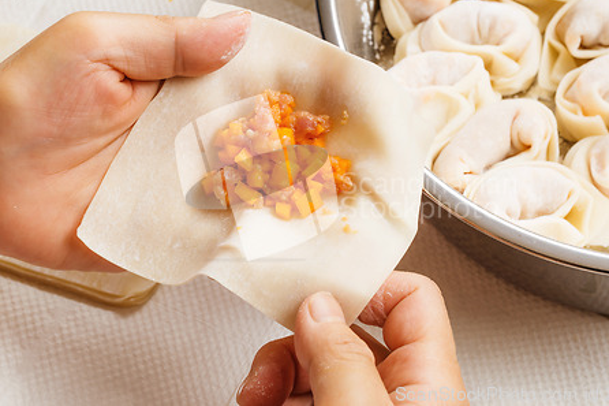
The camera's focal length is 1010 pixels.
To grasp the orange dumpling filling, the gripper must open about 0.045 m.
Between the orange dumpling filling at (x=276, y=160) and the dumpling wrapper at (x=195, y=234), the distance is 0.035 m.
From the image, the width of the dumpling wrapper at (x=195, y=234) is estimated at 0.105 m.
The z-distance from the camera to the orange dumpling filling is 0.323 m.
